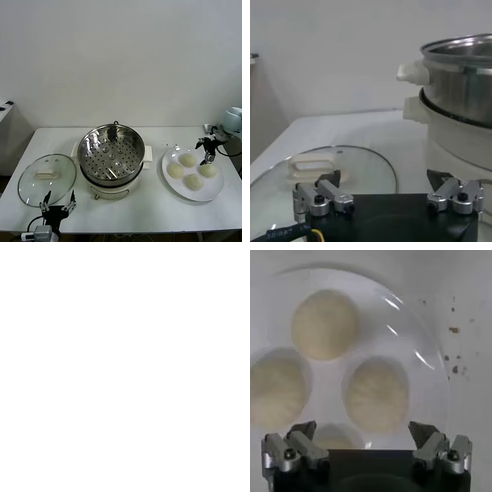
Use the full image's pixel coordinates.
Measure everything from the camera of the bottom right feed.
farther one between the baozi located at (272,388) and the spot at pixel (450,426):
spot at pixel (450,426)
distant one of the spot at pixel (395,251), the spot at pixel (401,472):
spot at pixel (395,251)
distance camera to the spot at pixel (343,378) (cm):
30.9
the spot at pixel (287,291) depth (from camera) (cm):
28.5
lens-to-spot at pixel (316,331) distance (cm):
30.3
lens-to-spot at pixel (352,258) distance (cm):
32.1
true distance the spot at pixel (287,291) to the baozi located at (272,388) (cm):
11.8
